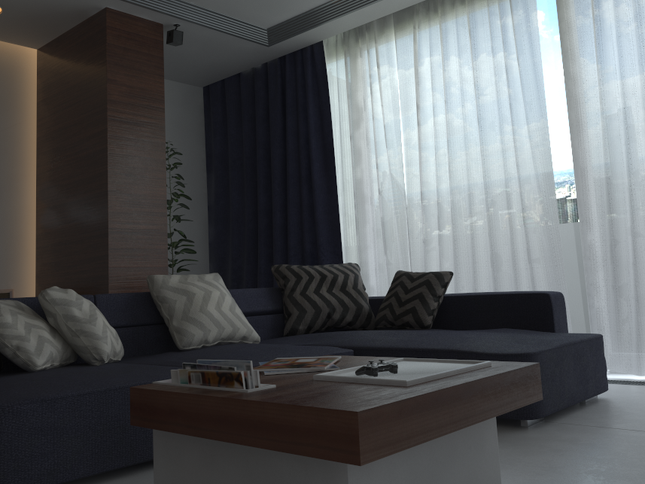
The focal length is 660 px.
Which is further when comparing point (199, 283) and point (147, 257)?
point (147, 257)

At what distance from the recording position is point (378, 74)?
4.95 m

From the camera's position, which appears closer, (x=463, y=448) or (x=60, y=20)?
(x=463, y=448)

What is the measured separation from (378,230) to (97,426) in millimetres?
3120

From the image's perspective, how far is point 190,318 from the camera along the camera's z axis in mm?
3255

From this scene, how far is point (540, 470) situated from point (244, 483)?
0.96m

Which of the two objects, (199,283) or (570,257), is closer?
(199,283)

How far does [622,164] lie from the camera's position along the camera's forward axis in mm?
3777

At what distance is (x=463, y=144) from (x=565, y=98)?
2.38ft

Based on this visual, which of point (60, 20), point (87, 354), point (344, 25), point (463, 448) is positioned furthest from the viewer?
point (344, 25)

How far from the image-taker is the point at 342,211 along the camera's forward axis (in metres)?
5.24

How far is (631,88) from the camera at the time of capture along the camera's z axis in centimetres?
373

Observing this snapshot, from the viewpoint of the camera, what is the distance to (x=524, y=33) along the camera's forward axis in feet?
13.8

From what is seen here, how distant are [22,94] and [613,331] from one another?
4.52 m

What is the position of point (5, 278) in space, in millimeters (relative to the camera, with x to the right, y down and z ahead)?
(-2349, 265, 4957)

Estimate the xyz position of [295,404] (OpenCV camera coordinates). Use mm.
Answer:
(-56, 338, 1411)

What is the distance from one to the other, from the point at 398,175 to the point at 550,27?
1.44 m

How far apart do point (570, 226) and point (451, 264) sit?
0.84 meters

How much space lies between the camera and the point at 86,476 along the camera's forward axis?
6.98 ft

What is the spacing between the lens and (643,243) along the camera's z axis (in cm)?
369

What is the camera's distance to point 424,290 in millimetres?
3785

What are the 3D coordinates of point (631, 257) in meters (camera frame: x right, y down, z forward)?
(1.72, 0.09, 3.73)

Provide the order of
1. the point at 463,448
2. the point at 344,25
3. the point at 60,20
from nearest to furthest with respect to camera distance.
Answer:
the point at 463,448, the point at 60,20, the point at 344,25
